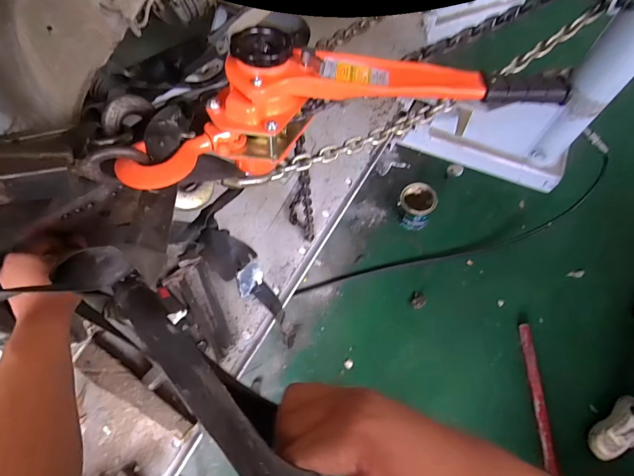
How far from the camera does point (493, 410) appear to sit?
1.25m

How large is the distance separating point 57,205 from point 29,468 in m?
0.31

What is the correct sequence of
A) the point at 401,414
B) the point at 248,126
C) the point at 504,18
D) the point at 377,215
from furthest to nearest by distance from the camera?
the point at 377,215 → the point at 504,18 → the point at 248,126 → the point at 401,414

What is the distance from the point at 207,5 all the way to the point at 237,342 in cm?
97.1

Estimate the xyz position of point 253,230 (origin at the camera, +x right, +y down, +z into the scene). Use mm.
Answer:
(-199, -23, 1089)

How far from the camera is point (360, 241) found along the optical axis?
64.61 inches

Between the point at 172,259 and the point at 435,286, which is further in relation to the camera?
the point at 435,286

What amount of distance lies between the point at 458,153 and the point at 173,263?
1172mm

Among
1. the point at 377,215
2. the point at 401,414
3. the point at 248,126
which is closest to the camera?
the point at 401,414

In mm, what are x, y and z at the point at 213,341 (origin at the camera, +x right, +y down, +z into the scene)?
(-285, 285, 952)

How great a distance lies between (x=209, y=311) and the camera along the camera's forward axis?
977 millimetres

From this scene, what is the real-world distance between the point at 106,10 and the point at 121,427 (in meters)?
0.94

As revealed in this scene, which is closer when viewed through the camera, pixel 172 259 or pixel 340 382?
pixel 172 259

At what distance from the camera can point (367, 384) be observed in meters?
1.34

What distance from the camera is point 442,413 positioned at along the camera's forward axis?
129.2cm

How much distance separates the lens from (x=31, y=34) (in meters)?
0.59

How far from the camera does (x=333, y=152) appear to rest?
0.69 meters

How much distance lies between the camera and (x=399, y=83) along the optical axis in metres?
0.45

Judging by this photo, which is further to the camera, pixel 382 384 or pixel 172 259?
pixel 382 384

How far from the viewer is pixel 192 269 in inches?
40.25

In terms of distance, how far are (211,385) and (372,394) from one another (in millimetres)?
113

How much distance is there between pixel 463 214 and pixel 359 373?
92.7cm

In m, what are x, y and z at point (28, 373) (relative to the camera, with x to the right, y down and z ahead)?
(-0.264, 0.123, 0.316)
